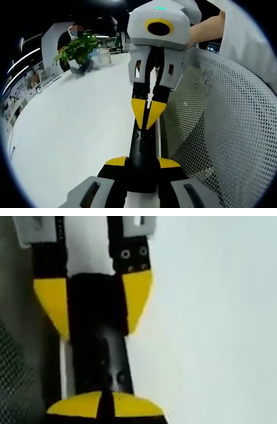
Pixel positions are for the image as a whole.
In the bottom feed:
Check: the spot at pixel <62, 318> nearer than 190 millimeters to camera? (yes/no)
Yes
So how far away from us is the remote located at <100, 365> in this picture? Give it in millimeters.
Roughly 136 millimeters
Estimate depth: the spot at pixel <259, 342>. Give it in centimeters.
Roughly 19 centimeters
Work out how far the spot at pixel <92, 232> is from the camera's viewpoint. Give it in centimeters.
Roughly 21 centimeters
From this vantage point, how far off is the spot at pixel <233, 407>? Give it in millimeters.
Roughly 158 millimeters
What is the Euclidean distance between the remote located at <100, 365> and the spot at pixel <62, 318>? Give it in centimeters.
Roughly 4 centimeters
